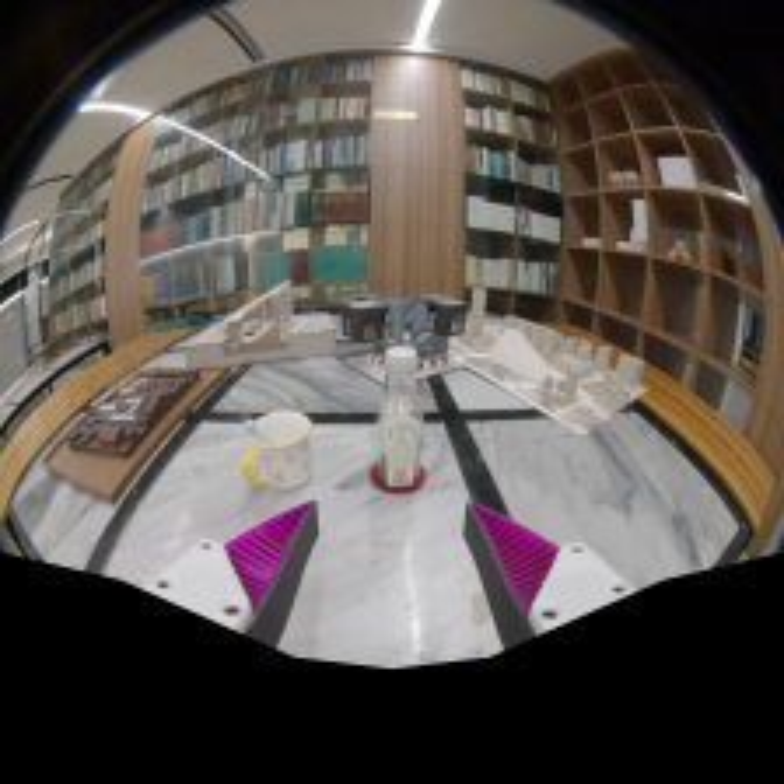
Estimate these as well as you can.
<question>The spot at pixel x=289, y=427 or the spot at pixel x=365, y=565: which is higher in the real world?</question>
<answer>spot at pixel x=289, y=427</answer>
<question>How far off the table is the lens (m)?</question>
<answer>0.328</answer>
